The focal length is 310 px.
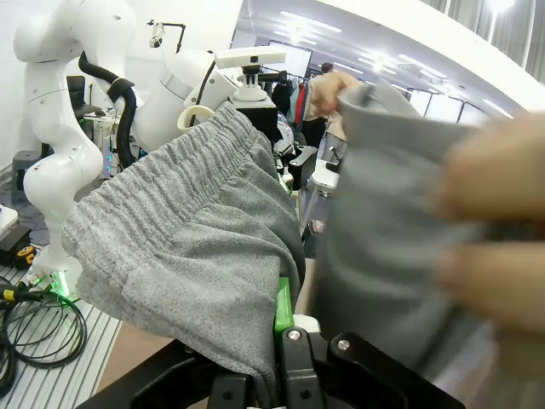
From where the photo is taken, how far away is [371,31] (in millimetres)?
3808

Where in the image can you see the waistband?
(162, 189)

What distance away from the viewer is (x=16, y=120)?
221.3 centimetres

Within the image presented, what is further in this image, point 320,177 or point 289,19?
point 289,19

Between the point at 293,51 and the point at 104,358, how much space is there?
5962 millimetres

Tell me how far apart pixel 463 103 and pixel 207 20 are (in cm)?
419.7

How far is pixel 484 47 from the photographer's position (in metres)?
3.200

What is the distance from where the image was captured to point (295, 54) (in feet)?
17.672

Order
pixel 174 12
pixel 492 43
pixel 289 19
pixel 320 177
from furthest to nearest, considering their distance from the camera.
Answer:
pixel 289 19, pixel 492 43, pixel 174 12, pixel 320 177

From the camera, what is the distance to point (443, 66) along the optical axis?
3.873 metres

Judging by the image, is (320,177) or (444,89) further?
(444,89)

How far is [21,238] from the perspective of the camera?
74.2 cm

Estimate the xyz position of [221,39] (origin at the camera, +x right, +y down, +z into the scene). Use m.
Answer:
(-0.633, -2.177, 3.380)

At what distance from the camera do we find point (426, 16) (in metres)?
3.117

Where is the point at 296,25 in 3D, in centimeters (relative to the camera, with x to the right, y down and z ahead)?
(42.4, -339.7, 480.5)

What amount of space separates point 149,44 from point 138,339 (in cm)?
235.4

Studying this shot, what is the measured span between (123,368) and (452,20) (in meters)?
4.778

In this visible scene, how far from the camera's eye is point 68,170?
1.900 feet
